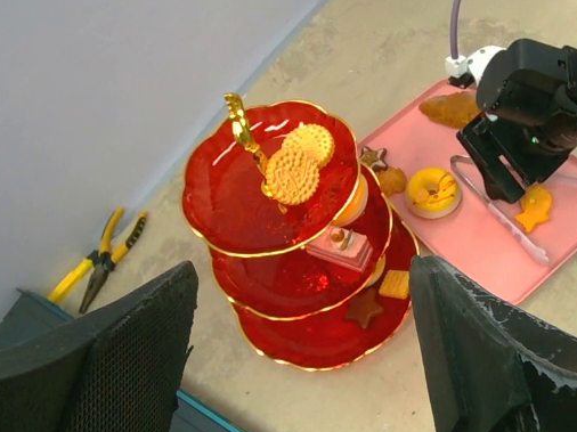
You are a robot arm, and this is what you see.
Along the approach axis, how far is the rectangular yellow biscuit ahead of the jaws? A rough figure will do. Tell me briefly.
8 inches.
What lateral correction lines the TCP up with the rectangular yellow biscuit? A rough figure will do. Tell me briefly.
Roughly 3 inches to the right.
